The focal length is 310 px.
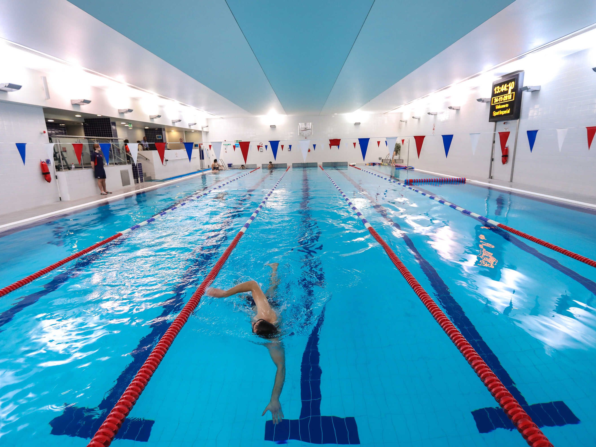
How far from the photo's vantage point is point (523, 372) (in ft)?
6.84

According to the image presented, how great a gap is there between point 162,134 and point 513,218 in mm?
17119

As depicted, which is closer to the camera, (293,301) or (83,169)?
(293,301)

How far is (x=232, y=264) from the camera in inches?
168

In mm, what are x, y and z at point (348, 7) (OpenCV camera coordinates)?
(777, -3291, 4747)

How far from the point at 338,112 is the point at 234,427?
61.8ft

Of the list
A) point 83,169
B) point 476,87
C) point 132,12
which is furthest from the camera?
point 476,87

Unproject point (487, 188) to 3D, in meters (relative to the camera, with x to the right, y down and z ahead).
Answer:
(5.49, -1.01, 8.94)

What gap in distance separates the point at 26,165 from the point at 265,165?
1409cm

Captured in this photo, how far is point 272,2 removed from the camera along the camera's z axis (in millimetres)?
4590

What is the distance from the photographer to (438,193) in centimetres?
865

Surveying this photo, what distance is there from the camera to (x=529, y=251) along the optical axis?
424 centimetres

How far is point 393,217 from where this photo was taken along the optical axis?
637cm

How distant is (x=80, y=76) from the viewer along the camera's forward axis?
9094 millimetres

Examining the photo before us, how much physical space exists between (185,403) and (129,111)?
493 inches

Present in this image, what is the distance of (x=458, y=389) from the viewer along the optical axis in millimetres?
1988

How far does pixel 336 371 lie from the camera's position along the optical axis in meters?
2.24

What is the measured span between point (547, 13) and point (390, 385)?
629 centimetres

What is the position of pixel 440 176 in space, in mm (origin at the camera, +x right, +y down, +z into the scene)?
(5628, -1857, 12233)

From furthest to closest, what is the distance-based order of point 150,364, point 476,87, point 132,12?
point 476,87 → point 132,12 → point 150,364

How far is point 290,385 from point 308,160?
63.8 ft

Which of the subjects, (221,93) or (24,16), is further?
(221,93)

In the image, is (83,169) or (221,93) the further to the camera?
(221,93)
